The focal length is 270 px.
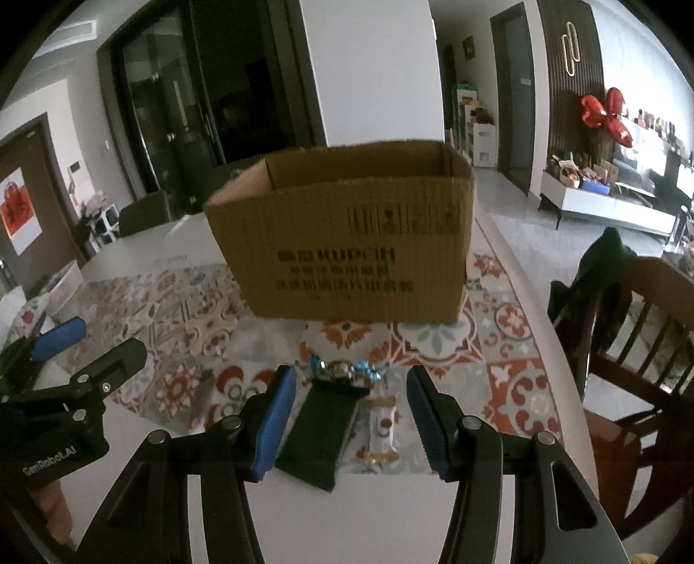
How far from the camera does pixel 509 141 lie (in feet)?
7.876

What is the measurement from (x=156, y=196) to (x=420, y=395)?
1.022m

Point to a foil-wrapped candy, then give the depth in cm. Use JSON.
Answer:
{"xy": [342, 369], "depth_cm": 22.4}

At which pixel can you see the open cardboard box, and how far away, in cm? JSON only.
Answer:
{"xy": [347, 243], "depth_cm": 21.1}

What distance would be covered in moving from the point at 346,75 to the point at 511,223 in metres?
1.608

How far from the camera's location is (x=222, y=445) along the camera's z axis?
0.209ft

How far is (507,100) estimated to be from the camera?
2068 mm

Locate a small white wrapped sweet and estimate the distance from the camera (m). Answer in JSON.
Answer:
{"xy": [381, 430], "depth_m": 0.184}

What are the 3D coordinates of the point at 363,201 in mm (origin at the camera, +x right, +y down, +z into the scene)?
(9, -69, 181)

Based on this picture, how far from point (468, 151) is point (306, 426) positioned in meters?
3.728

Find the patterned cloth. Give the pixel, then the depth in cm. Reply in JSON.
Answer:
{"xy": [173, 313], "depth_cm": 34.8}

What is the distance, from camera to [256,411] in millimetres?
84

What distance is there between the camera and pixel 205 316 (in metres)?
0.329

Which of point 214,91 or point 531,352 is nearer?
point 531,352

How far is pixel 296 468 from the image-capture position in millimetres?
168

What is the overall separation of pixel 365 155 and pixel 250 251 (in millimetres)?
175

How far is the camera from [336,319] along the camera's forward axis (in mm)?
283

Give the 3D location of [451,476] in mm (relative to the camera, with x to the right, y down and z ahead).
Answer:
(30, 53, 63)

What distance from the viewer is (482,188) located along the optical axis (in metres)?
2.348

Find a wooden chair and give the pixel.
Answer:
(628, 347)

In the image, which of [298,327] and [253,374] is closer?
[253,374]

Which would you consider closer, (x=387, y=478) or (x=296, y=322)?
(x=387, y=478)

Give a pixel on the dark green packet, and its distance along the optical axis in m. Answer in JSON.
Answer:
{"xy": [321, 430], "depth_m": 0.189}
